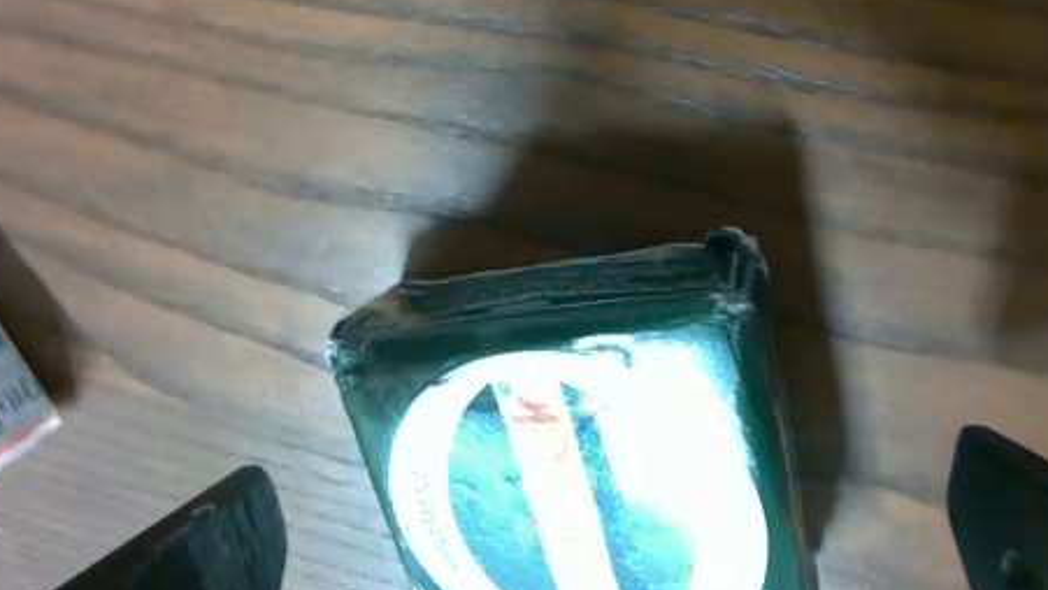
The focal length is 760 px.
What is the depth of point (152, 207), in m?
0.137
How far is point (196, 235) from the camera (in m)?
0.137
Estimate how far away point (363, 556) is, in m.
0.156
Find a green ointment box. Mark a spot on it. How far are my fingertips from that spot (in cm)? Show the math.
Where the fingertips would meet: pixel (588, 512), depth ≈ 9.5 cm
Green ointment box: pixel (563, 403), depth ≈ 9.8 cm
Forward = object depth - fingertip depth = 9.8 - 9.5 = 0.3 cm
Right of the fingertips ≈ -0.3 cm
Down from the fingertips ≈ -1.3 cm
Straight-line distance = √(forward² + right² + down²) = √(0.3² + (-0.3)² + (-1.3)²) = 1.4 cm
